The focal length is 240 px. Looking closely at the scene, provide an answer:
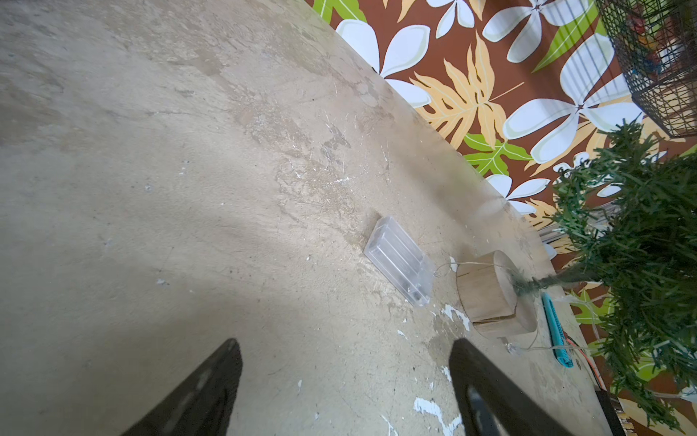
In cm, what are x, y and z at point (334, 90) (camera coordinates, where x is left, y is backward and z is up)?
(1.8, -33.1, 15.8)

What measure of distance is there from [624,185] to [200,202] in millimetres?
349

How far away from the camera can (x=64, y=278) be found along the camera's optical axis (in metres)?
0.107

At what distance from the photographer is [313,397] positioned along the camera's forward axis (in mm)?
151

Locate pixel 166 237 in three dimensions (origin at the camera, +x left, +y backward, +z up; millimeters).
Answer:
(102, -138, -12)

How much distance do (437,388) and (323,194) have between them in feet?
0.640

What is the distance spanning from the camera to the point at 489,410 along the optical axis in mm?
73

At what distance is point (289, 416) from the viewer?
13.8 cm

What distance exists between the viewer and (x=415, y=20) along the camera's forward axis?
16.47 inches

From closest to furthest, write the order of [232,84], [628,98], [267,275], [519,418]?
[519,418] → [267,275] → [232,84] → [628,98]

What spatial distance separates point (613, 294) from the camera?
0.783 feet

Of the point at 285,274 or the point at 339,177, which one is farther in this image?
the point at 339,177

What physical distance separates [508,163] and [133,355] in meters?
0.742

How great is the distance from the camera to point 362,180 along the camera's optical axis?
0.930 feet

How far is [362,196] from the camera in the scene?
0.271 metres

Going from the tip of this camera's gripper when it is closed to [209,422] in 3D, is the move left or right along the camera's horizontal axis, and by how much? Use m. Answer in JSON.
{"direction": "left", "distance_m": 0.044}

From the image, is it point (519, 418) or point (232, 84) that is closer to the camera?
point (519, 418)

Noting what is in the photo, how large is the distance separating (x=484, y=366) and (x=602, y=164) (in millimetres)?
189

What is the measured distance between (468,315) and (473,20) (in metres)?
0.443

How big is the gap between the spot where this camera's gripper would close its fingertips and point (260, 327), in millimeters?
76

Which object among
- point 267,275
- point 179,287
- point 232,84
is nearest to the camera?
point 179,287

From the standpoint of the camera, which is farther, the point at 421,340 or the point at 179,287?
the point at 421,340

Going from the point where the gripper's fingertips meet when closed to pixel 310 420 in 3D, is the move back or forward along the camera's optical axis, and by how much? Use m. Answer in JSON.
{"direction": "forward", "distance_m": 0.049}

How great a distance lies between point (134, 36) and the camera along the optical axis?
0.177 m

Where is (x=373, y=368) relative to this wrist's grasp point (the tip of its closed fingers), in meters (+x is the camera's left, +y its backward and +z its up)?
(-0.020, -0.091, -0.059)

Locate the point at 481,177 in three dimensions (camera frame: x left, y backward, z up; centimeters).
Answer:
(-33.6, -61.2, 8.8)

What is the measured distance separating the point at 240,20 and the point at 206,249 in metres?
0.249
